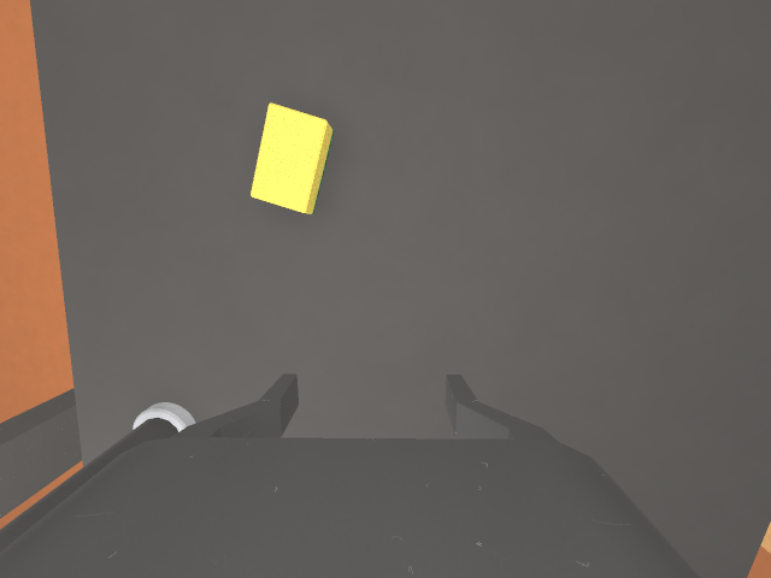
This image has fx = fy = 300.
Aim at the sponge at pixel x=292, y=159 image vertical direction ... up
Aim at the surface at x=505, y=245 image vertical direction ... up
Aim at the surface at x=442, y=131 image vertical direction ... up
end effector tip to the surface at x=183, y=336 distance (meters) ... 0.410
the sponge at pixel x=292, y=159 left or right of hand ... left
the sponge at pixel x=292, y=159 forward separation from the gripper tips along the tool axis (meters) ... 0.229
the surface at x=505, y=245 distance from lens (meters) ... 0.391
